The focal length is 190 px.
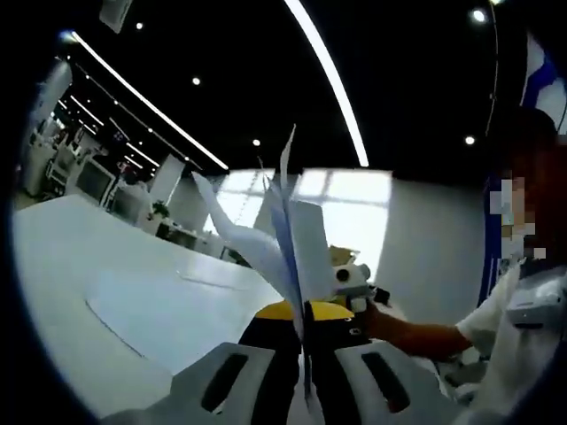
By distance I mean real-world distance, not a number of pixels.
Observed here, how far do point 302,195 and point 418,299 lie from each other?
2.562 m

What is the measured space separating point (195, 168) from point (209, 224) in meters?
2.540

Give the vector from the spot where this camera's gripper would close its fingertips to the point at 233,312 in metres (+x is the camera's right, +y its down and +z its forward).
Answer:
(-0.129, 0.146, 0.188)

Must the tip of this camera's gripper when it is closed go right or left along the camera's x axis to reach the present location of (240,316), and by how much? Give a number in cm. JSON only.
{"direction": "left", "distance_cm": 11.3}

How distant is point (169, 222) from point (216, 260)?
254.6 cm

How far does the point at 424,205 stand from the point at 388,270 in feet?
3.616

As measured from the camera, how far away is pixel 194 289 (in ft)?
1.132

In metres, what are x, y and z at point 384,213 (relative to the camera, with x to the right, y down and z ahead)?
(1.238, 0.008, 2.572)

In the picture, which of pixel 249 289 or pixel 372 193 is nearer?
pixel 249 289

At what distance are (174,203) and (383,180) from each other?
6.825 meters

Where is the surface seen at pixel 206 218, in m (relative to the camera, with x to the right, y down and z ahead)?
(-2.430, 0.130, 4.420)

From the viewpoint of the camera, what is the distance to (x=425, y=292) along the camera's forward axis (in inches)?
72.34

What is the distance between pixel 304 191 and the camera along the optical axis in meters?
3.401

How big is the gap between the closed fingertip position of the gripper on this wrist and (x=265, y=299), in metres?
0.474

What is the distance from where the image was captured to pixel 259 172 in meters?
4.231

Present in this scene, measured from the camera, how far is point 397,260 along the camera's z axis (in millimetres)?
2208

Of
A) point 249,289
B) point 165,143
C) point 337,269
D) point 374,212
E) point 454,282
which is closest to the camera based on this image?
point 337,269

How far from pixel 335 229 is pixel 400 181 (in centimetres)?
132.0

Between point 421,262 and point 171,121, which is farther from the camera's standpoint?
point 171,121

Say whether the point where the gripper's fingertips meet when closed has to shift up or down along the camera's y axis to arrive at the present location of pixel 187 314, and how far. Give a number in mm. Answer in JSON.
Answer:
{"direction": "down", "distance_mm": 103}

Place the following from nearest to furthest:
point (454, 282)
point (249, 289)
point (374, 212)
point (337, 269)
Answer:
1. point (337, 269)
2. point (249, 289)
3. point (454, 282)
4. point (374, 212)

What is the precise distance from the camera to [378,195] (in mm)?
2732

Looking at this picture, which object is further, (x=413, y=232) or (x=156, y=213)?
(x=156, y=213)

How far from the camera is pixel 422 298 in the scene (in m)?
1.826

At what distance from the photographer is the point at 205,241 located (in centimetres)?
321.2

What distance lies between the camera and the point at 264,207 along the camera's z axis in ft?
11.890

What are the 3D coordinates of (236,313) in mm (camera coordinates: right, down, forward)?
(-125, 199, 315)
